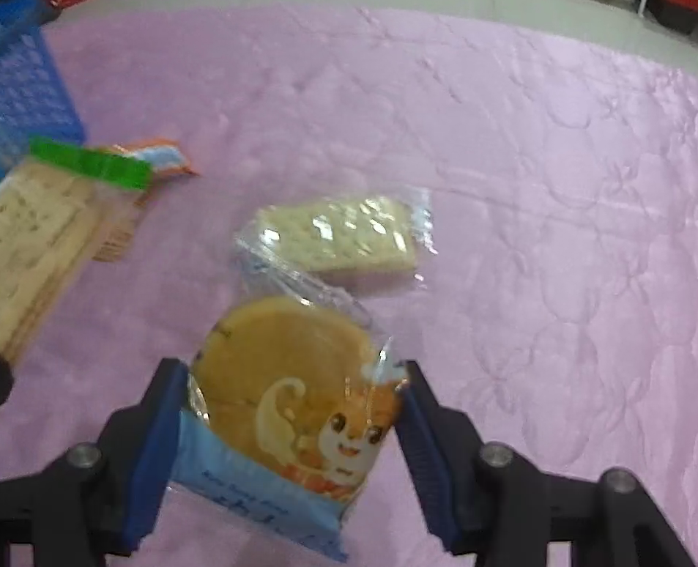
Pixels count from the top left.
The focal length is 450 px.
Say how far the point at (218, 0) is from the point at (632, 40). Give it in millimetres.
1289 mm
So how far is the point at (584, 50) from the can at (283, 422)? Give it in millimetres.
The camera can't see the can from here.
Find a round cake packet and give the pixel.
(294, 414)
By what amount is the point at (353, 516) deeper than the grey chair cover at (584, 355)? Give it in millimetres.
I'd need a view that shows the grey chair cover, and this one doesn't.
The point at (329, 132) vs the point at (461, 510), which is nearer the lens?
The point at (461, 510)
